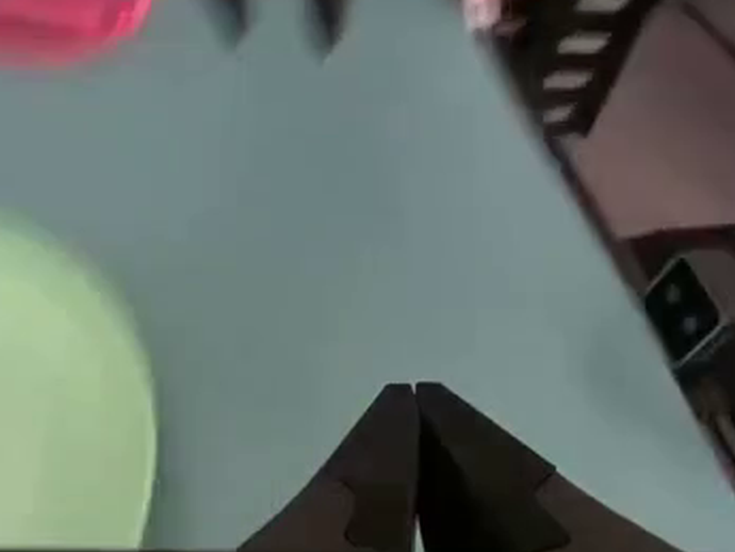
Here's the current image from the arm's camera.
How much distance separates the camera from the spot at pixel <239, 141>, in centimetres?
~41.4 cm
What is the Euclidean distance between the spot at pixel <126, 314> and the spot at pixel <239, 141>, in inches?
~5.5 in
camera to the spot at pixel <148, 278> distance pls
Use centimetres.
~33.7 cm
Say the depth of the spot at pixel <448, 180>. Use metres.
~0.421 m
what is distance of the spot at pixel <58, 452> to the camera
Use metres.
~0.265 m
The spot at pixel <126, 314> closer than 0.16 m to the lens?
no
